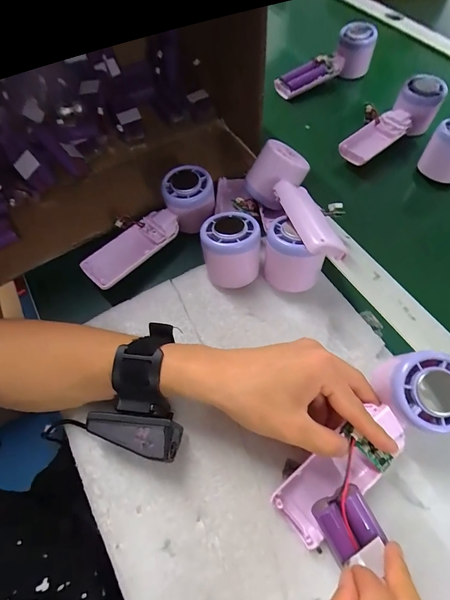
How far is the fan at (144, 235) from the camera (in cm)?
35.8
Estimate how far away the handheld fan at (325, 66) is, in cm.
54.4
